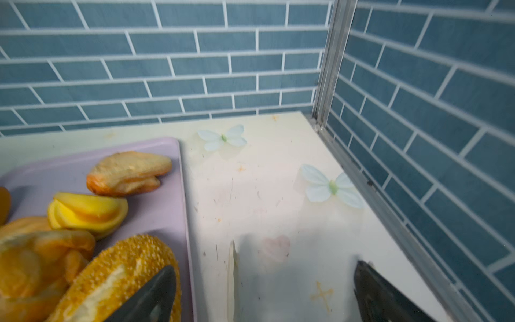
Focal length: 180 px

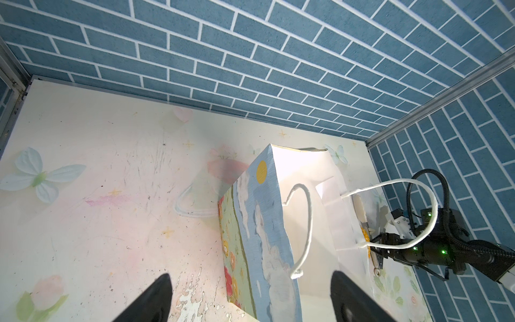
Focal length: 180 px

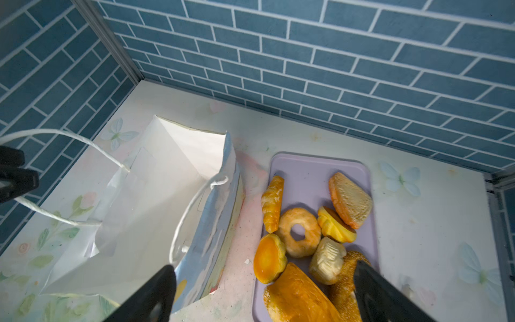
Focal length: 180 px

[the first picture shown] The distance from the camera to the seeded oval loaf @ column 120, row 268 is 6.0 in.
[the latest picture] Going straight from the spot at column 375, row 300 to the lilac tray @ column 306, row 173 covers 17.1 in.
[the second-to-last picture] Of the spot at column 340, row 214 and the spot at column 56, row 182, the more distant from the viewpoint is the spot at column 56, row 182.
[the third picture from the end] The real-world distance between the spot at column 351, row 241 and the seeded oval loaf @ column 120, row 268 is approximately 9.9 in.
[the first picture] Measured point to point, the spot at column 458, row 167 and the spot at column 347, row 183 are 5.1 in apart.
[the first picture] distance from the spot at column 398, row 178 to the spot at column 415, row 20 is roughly 8.4 in
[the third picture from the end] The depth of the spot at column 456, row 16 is 8.1 in.
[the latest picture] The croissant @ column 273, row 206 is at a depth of 15.6 in.
